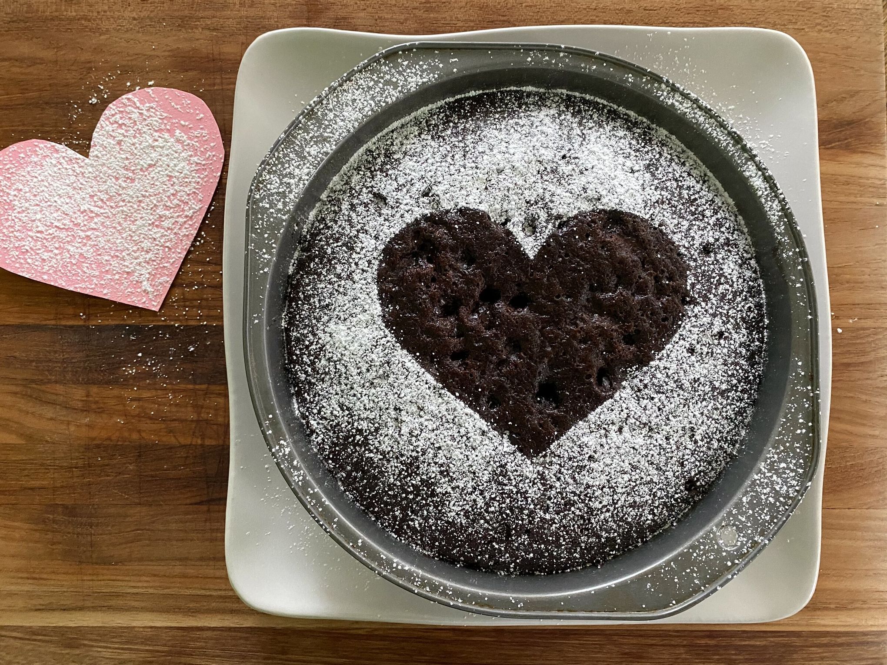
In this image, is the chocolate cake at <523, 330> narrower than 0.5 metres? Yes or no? yes
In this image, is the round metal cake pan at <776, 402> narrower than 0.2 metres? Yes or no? no
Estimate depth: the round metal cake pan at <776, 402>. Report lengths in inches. 12.8 inches
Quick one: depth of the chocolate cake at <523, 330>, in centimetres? 32.7 centimetres
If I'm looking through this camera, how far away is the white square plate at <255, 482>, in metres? 0.347 metres
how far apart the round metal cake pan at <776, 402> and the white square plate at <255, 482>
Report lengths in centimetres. 23.9 centimetres
